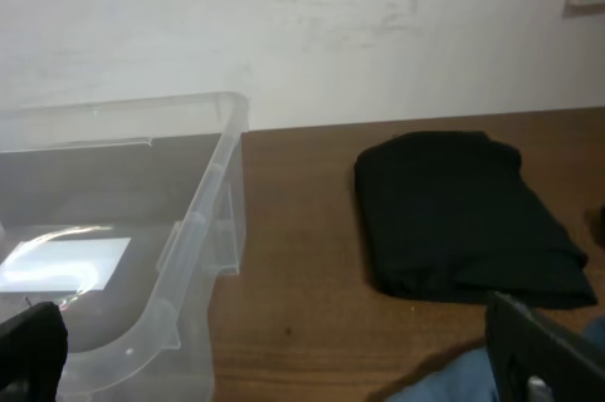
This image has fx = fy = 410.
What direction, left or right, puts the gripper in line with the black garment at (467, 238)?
right

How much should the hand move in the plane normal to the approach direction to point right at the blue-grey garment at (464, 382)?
right: 11.5 centimetres / down: 12.9 centimetres

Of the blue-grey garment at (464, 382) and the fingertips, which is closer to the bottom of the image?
the blue-grey garment at (464, 382)

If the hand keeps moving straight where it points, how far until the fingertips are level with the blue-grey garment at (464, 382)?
8.7 centimetres

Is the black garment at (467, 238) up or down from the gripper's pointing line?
down

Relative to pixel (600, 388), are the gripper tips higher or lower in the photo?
higher

